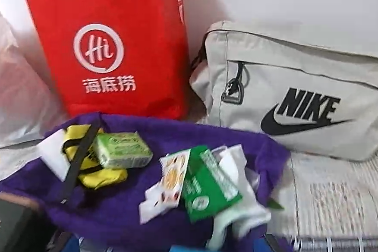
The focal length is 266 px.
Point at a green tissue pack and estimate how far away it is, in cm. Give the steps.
Location: (122, 149)
Edge pixels: (93, 150), (150, 150)
Span in the image = 150 - 93 = 57 px
Actual span ≈ 8.2 cm
Depth = focal length · actual span / span in the image = 266 · 8.2 / 57 = 38.3 cm
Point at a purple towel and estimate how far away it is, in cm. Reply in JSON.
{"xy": [118, 214], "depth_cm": 33.6}
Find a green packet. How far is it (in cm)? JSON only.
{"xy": [207, 190], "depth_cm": 27.8}
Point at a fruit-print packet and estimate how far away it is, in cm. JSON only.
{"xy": [173, 179], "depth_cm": 31.1}
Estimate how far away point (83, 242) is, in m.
0.31
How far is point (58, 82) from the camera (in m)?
0.44
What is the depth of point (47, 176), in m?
0.39
